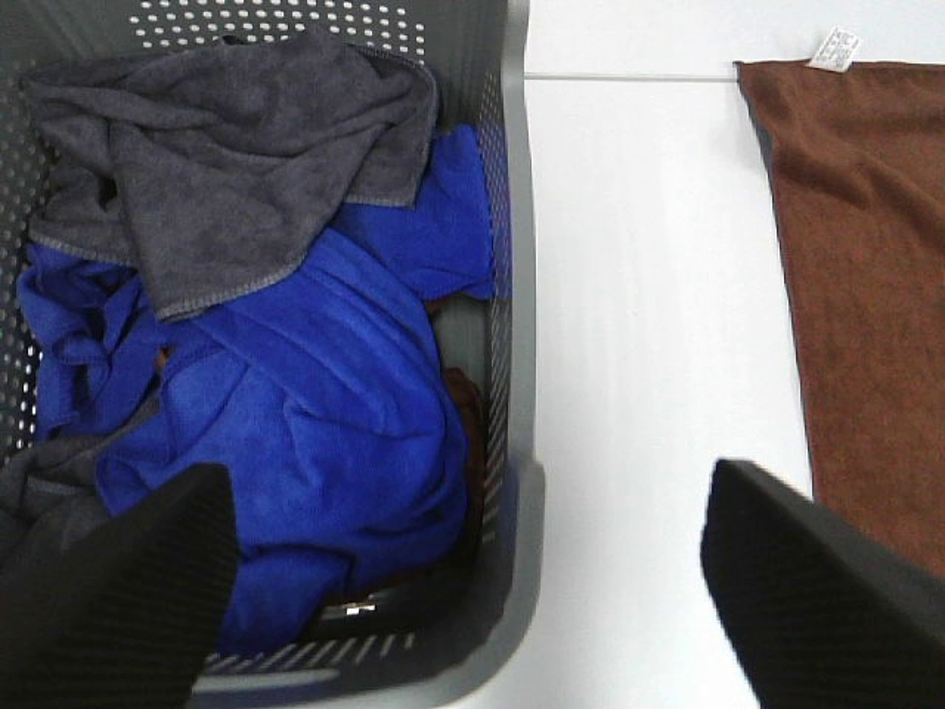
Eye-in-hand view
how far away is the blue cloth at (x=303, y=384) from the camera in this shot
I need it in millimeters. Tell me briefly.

It's 371 mm away.

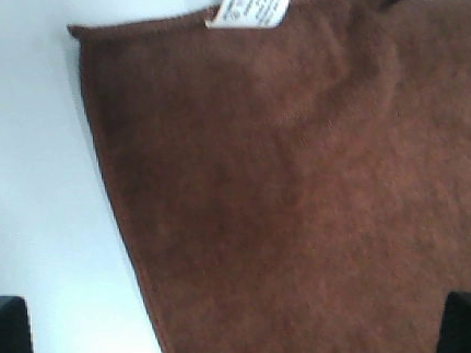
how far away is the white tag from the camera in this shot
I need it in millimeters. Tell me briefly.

It's 209 mm away.

